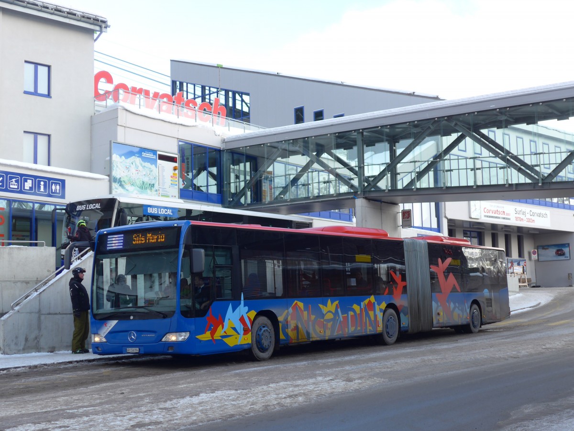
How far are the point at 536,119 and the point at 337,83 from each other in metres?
25.7

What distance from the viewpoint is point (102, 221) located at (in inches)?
878

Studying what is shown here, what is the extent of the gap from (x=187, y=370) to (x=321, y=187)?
66.0 feet

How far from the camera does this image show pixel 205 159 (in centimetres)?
3500

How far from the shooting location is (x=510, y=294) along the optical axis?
40344 millimetres

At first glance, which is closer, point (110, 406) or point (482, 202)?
point (110, 406)

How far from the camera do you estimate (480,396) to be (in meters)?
9.11

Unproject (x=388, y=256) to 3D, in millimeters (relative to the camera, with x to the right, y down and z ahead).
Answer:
(2753, 1120, 18734)

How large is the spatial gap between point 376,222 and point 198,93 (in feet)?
106

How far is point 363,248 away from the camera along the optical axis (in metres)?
17.8

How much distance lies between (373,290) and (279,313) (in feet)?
13.1

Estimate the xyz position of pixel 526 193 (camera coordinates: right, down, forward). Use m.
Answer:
(9.77, -0.89, 28.17)

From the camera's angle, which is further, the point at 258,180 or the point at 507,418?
the point at 258,180

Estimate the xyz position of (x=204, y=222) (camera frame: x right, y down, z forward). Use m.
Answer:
(-1.60, 0.13, 13.42)

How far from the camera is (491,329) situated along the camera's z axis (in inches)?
928

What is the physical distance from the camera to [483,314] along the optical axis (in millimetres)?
22750

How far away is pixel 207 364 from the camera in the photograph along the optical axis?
13688 mm

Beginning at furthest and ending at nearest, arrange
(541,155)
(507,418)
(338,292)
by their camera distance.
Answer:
(541,155) > (338,292) > (507,418)

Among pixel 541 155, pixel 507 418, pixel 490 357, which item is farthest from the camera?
pixel 541 155

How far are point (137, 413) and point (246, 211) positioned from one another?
1851cm

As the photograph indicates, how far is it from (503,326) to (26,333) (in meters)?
16.0

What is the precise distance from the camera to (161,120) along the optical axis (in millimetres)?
32938
